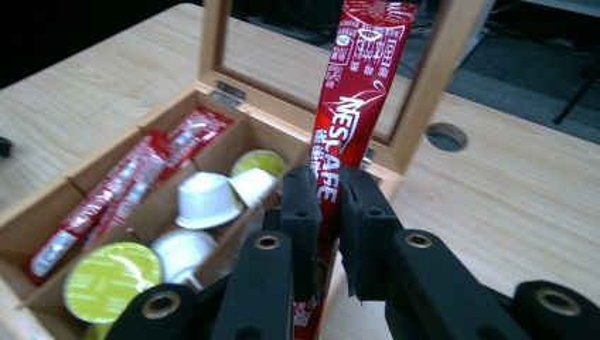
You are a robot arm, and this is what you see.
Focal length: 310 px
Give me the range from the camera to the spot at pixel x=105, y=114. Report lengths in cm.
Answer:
40
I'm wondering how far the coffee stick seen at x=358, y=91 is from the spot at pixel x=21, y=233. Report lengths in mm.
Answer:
273
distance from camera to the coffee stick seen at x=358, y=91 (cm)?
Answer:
10
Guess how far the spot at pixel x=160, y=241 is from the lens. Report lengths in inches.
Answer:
9
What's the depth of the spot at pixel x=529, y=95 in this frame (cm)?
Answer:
142
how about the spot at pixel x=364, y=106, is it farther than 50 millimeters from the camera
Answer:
yes
